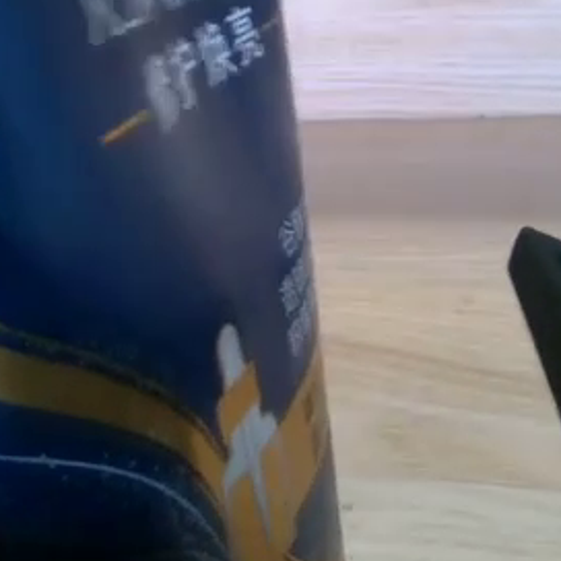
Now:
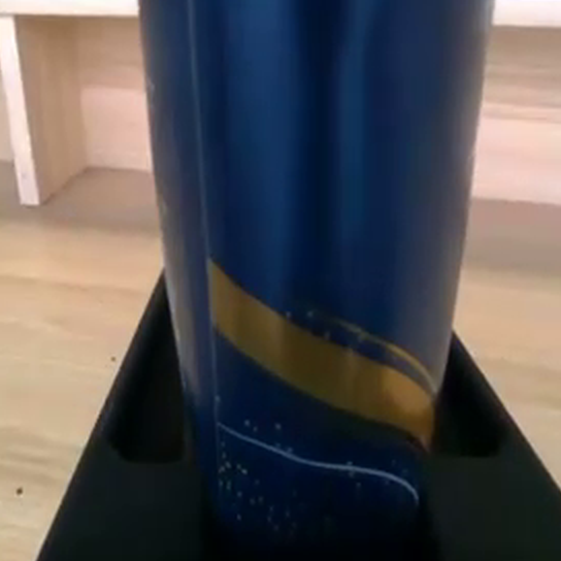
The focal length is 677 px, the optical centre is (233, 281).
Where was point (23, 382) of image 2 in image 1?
out of view
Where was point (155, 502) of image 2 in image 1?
on the gripper
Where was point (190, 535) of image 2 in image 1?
on the gripper
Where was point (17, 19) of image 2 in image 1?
out of view
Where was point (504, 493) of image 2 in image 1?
on the gripper
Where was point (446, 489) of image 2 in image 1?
on the gripper
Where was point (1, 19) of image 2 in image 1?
out of view
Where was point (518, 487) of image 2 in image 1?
on the gripper
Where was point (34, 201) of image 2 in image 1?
out of view
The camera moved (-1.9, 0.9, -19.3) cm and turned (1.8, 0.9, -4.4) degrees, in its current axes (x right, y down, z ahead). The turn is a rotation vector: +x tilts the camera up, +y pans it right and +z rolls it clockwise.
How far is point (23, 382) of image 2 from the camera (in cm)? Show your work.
Same point in image 1: out of view, so can't triangulate
Depth by eye ≈ 37.8 cm
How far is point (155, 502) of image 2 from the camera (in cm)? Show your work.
Same point in image 1: it moves with the camera, so can't triangulate
Depth by eye ≈ 7.2 cm
